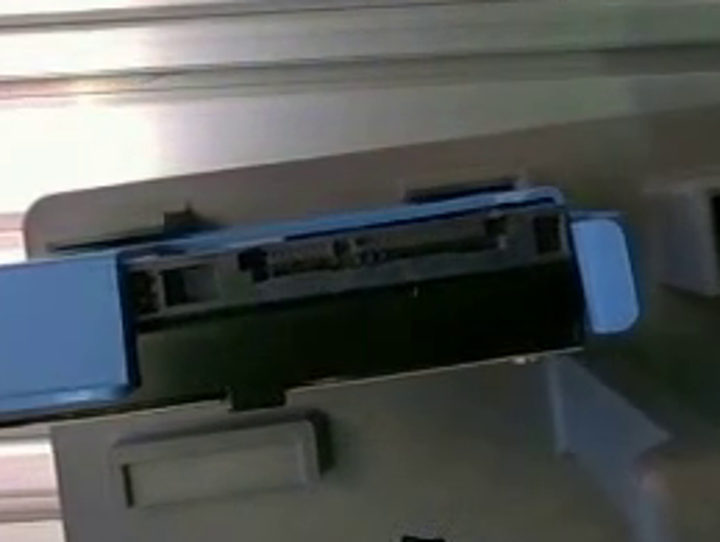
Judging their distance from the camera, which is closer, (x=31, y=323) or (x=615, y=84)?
(x=31, y=323)

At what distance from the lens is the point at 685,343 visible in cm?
31.7

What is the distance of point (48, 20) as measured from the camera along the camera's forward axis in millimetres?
317

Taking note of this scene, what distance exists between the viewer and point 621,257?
0.155 m

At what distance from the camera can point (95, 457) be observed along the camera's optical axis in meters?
0.319

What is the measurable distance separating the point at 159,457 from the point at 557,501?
0.370 ft

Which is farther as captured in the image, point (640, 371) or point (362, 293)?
point (640, 371)

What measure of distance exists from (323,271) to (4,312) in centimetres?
4.7

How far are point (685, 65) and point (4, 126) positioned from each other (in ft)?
0.655

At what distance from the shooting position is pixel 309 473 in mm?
309

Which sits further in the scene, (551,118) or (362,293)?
(551,118)

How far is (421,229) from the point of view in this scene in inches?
6.62

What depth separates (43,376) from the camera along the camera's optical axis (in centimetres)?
16.4

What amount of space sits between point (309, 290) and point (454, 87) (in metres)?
0.164

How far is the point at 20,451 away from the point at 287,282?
0.189m

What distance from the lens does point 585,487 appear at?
0.318 m

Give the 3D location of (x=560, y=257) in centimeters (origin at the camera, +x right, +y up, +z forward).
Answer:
(3.0, 0.2, 16.6)

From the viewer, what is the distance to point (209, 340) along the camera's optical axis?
16.8 centimetres

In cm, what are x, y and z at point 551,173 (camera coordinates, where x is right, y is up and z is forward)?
(5.5, 2.8, 31.4)

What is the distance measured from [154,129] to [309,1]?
59 millimetres

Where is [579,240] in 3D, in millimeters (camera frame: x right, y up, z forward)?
(32, 5, 159)
